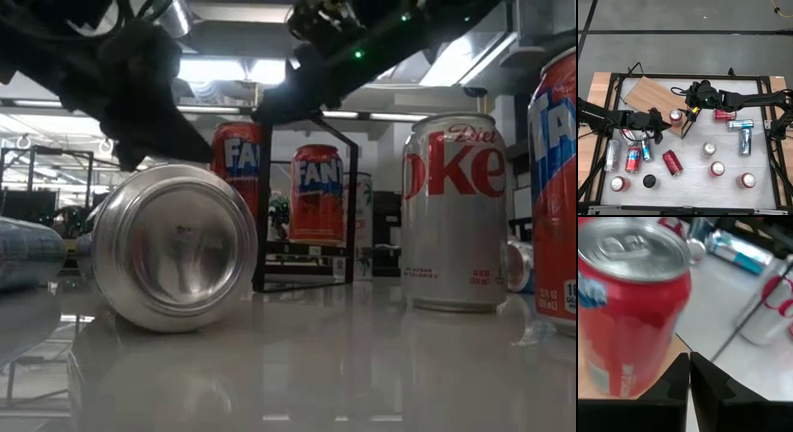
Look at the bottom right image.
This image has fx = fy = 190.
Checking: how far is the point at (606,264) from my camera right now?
Approximately 7.8 centimeters.

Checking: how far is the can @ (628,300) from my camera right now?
Approximately 8.1 centimeters.

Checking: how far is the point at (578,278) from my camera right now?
Approximately 7.9 centimeters.

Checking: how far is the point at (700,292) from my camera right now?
Approximately 35.6 centimeters.

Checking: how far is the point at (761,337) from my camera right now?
Approximately 28.9 centimeters.

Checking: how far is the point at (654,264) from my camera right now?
Approximately 8.9 centimeters.

